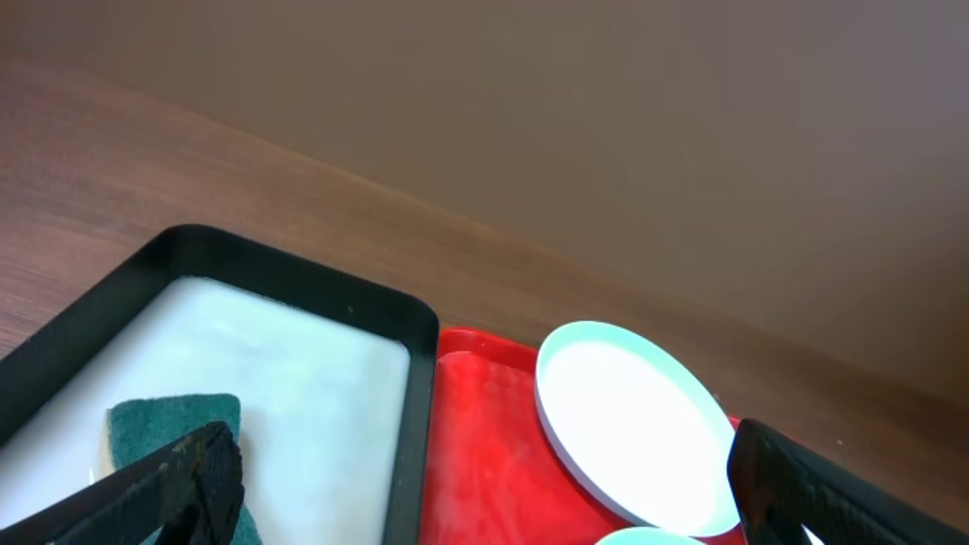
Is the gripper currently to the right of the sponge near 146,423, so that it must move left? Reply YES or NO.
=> YES
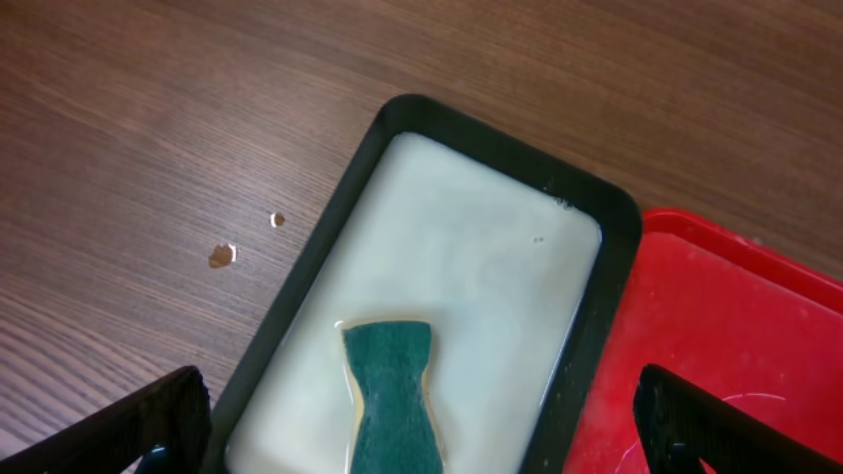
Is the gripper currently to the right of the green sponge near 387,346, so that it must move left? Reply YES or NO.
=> YES
